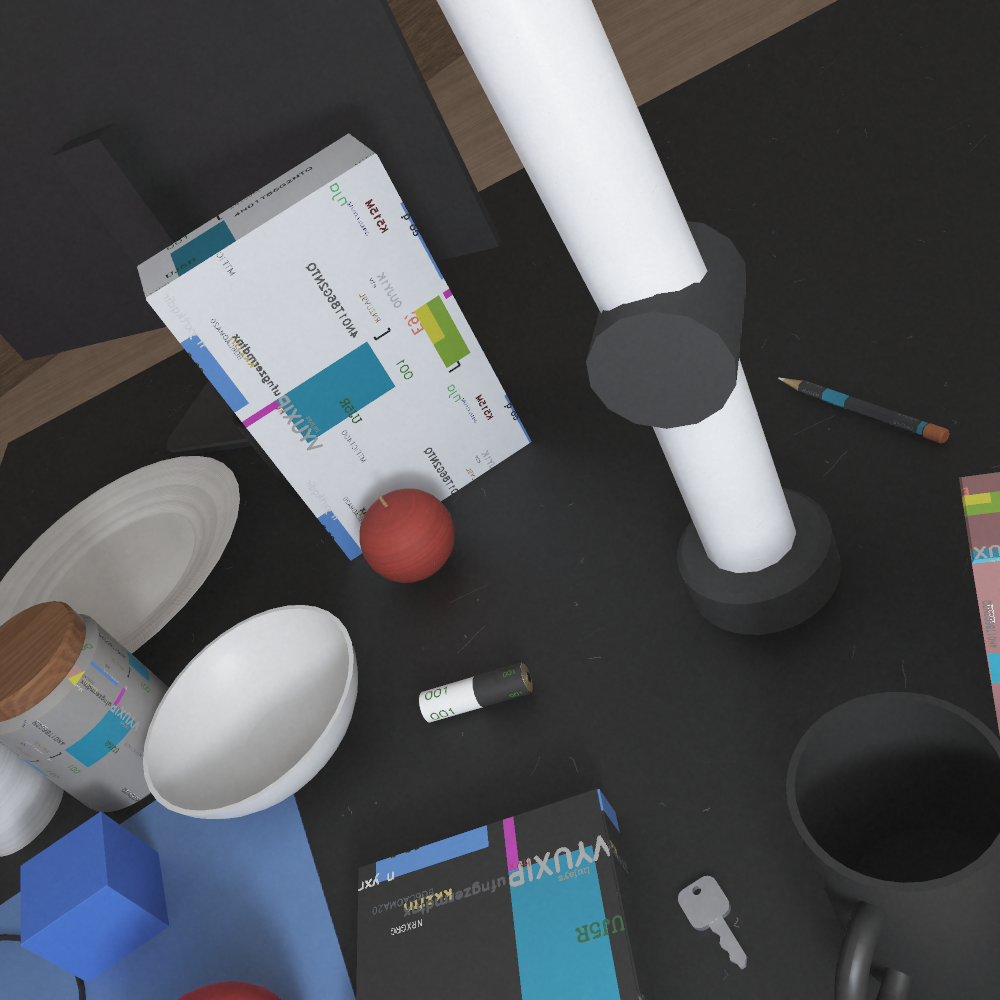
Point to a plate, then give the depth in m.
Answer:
[131, 548], 0.850 m

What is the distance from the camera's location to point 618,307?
403 millimetres

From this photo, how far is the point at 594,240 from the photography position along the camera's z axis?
1.254ft

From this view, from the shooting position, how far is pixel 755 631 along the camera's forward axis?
0.514m

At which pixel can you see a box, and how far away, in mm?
(336, 339), 623 mm

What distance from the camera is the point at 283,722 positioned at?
61.8cm

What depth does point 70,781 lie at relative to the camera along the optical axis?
601 millimetres

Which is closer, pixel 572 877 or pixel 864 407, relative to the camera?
pixel 572 877

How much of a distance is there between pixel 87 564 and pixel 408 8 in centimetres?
309.6

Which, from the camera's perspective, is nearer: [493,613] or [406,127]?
[493,613]

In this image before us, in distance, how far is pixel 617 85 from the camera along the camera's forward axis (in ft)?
1.160

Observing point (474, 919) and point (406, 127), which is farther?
point (406, 127)

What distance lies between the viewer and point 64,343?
988 millimetres

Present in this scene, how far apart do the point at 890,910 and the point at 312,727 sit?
378 mm

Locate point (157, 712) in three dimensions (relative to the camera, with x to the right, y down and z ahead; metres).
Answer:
(-0.216, 0.134, 0.611)

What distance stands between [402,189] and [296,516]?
0.887 feet

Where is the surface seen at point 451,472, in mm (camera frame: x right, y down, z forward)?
(-36, -20, 708)

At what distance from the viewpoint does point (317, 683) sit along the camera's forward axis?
2.059 ft

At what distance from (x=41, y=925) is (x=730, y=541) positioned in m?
0.416
